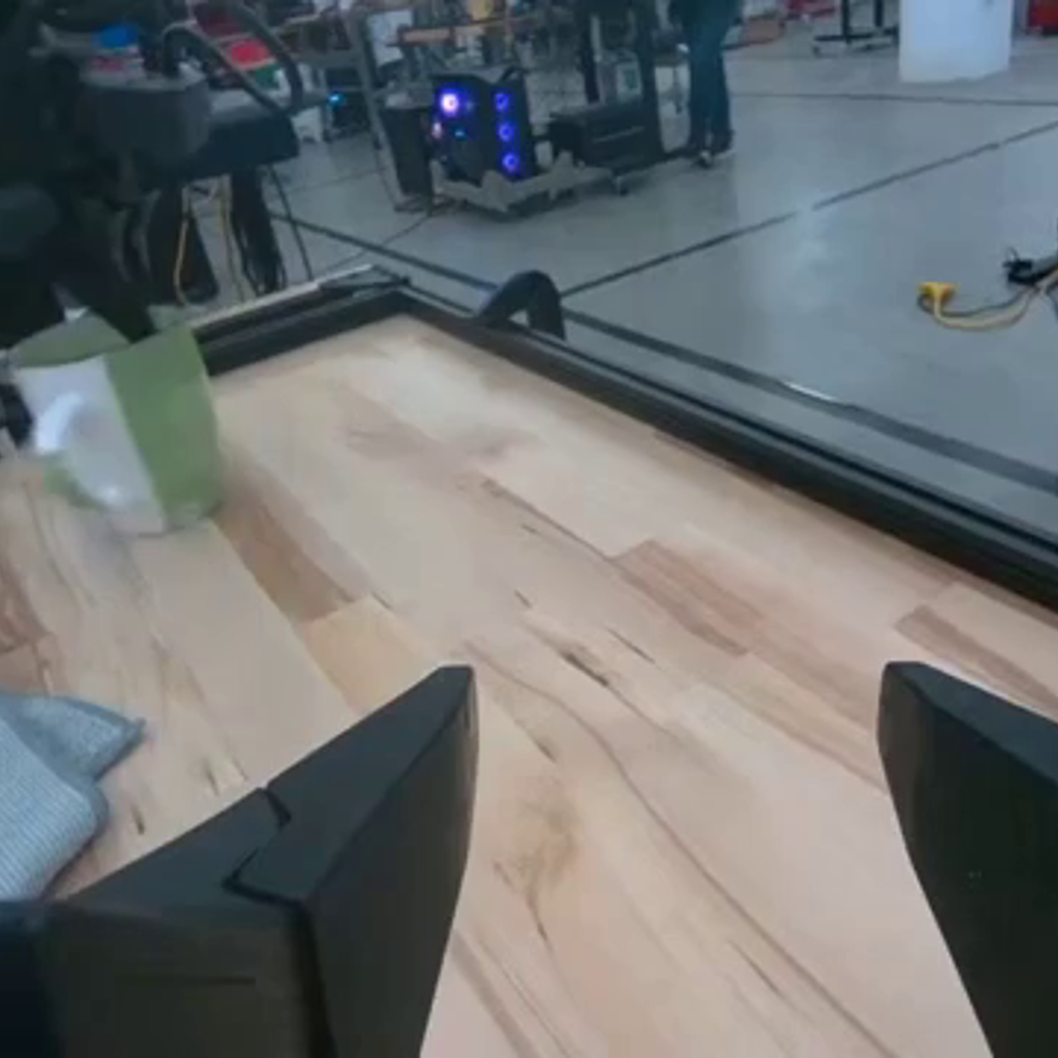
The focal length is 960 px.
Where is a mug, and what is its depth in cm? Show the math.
Location: (119, 398)
Edges: (97, 319), (148, 533)
Size in the image = √((148 − 97)² + (533 − 319)²) = 220 px
True size ≈ 11.9 cm
Depth = focal length × true size ÷ size in the image = 960 × 11.9 ÷ 220 = 51.9 cm
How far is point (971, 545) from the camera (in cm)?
38.8
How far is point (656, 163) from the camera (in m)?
5.038
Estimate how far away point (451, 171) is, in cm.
498.9
